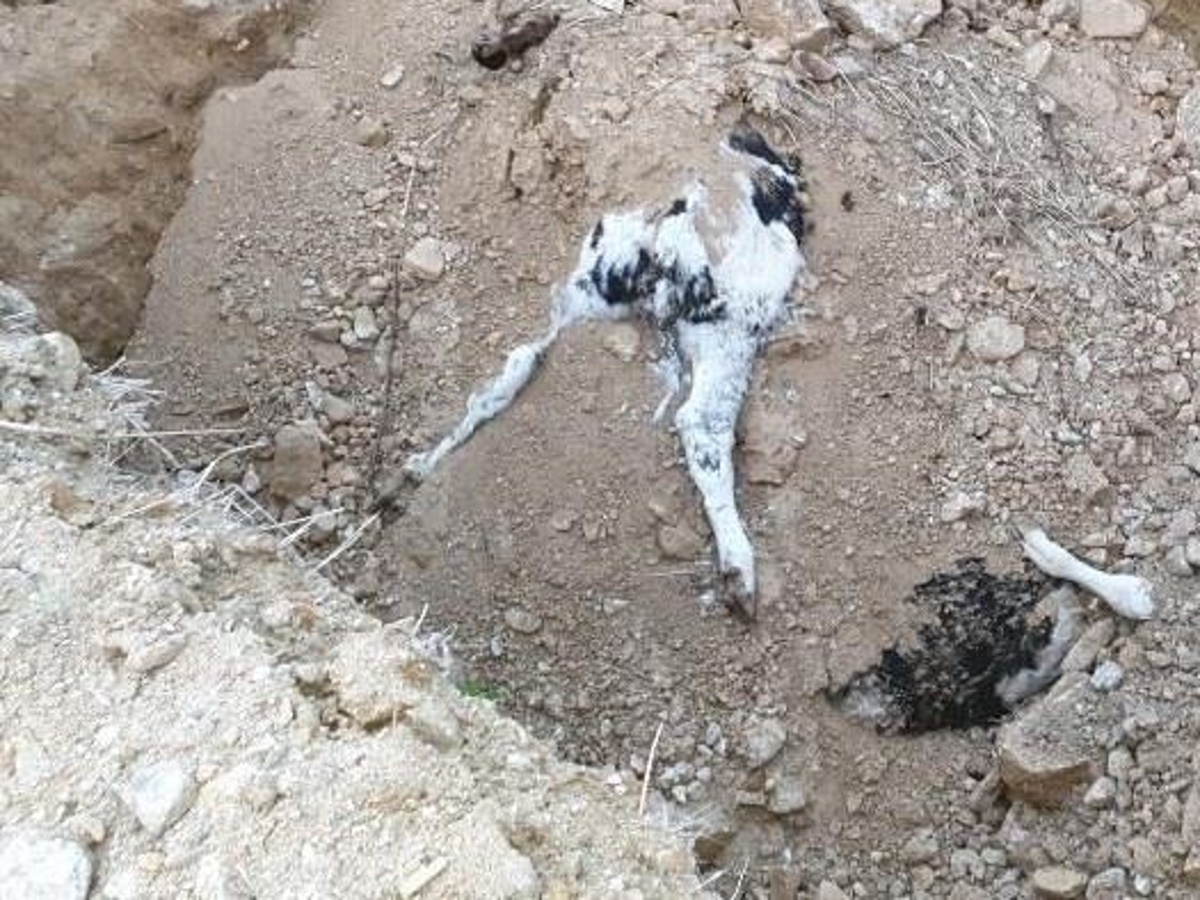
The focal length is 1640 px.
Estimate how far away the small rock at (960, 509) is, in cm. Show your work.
Opposite edges: (940, 510), (986, 502)
Real span ≈ 10.7 cm
Span in pixels = √((986 - 940)² + (510 - 502)²) = 47 px
Depth = focal length · real span / span in pixels = 1640 · 10.7 / 47 = 373.4 cm
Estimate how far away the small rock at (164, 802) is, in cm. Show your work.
Opposite edges: (159, 759), (159, 835)
Real span ≈ 9.5 cm
Span in pixels = 835 - 759 = 76 px
Depth = focal length · real span / span in pixels = 1640 · 9.5 / 76 = 205.0 cm
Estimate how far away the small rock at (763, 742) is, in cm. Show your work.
Opposite edges: (763, 718), (763, 766)
Real span ≈ 10.3 cm
Span in pixels = 766 - 718 = 48 px
Depth = focal length · real span / span in pixels = 1640 · 10.3 / 48 = 351.9 cm
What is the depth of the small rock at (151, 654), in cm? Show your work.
Opposite edges: (125, 666), (186, 643)
Real span ≈ 8.6 cm
Span in pixels = √((186 - 125)² + (666 - 643)²) = 65 px
Depth = focal length · real span / span in pixels = 1640 · 8.6 / 65 = 217.0 cm
